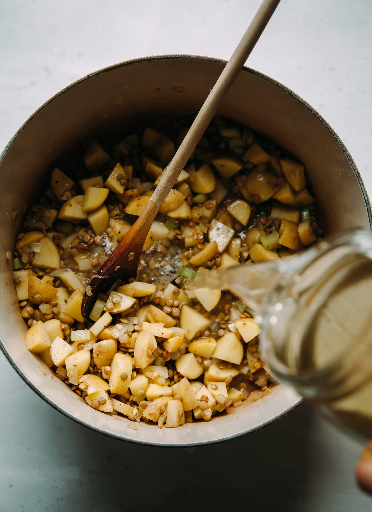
Input: Can u tell how long the pale yellow potato cube at 144,349 is
Measure in cm. Round it.
Output: 3 cm
Input: What distance is the pale yellow potato cube at 144,349 from the camera at? Measure in cm. Round it.
Output: 33 cm
